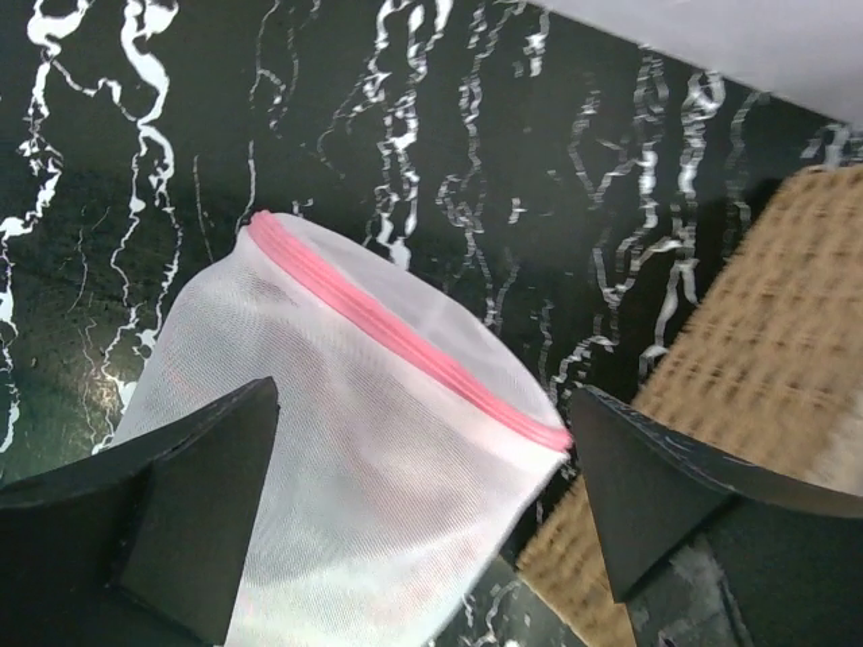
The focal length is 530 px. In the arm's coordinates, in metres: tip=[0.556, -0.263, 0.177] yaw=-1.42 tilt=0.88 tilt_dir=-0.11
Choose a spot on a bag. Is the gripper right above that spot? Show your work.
Bag: pixel (421, 438)
Going straight down, the gripper lands at: (415, 390)
Error right in the image ≈ 0.003 m
Error up in the image ≈ -0.016 m
Image right, in the arm's axes = (cos(yaw), sin(yaw)) = (cos(-1.42), sin(-1.42)) = (0.150, -0.989)
Image up, in the arm's axes = (-sin(yaw), cos(yaw)) = (0.989, 0.150)
Move = error right · image right + error up · image up = 0.003 · (0.150, -0.989) + (-0.016) · (0.989, 0.150) = (-0.015, -0.005) m
Target = tip + move = (0.556, -0.263) + (-0.015, -0.005) = (0.541, -0.268) m
Length of the move = √((-0.015)² + (-0.005)²) = 0.016 m
Lined up (within 0.02 m)? 0.016 < 0.02, so yes
